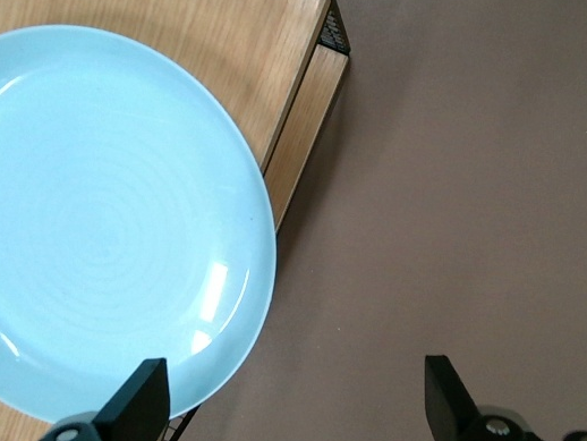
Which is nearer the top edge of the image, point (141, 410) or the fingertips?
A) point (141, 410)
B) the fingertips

B

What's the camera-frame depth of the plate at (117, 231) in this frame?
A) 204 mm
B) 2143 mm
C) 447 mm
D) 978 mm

A

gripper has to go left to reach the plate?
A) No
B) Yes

B

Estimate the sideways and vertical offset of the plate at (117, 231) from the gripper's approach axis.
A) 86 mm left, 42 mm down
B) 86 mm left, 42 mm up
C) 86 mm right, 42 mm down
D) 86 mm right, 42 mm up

B

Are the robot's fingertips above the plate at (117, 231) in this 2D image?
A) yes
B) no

B

